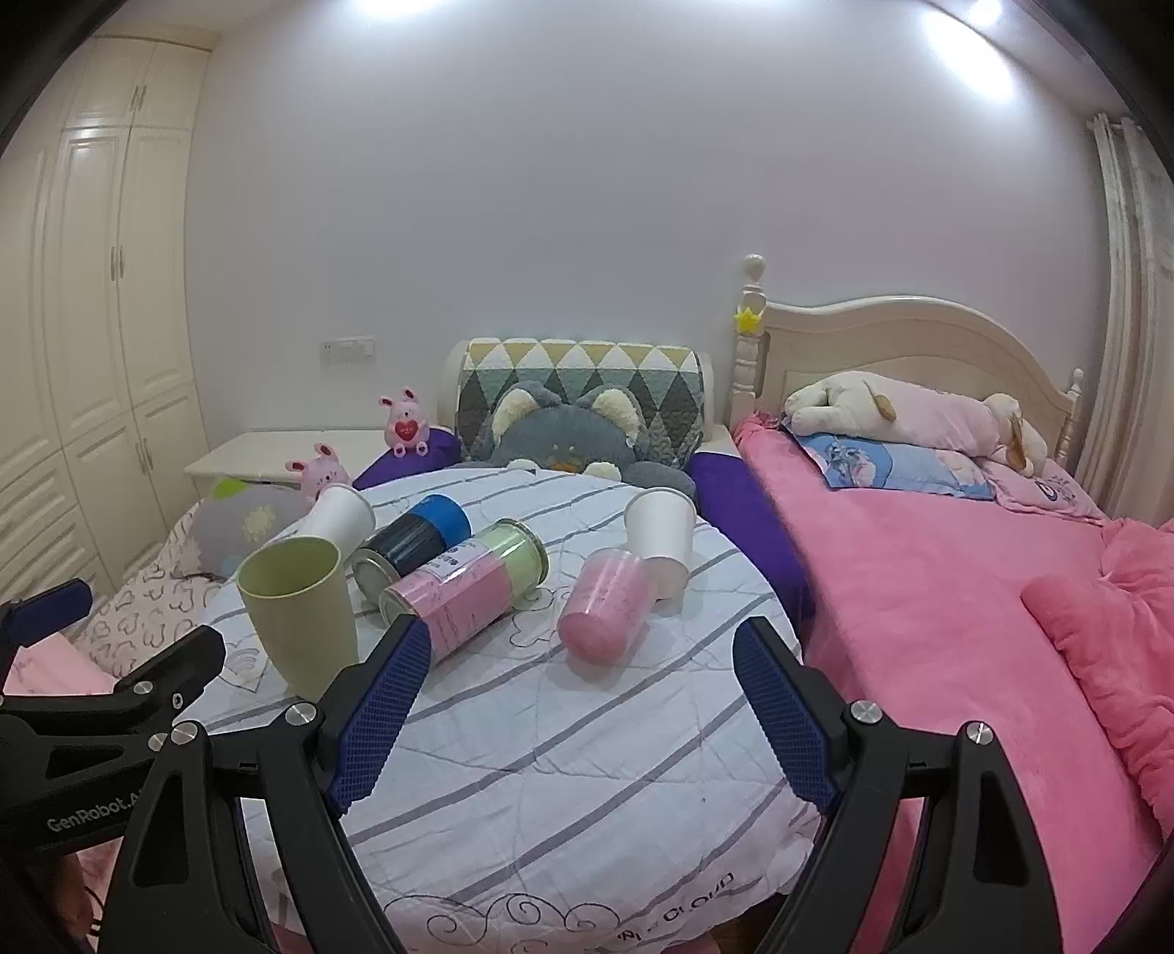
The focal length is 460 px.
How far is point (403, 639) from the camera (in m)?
0.099
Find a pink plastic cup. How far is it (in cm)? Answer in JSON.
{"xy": [613, 594], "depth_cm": 31.3}
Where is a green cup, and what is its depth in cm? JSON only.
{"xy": [307, 614], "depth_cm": 23.3}
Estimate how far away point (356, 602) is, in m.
0.366
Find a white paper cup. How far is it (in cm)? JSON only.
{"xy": [658, 518], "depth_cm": 40.0}
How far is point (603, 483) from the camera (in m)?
0.588
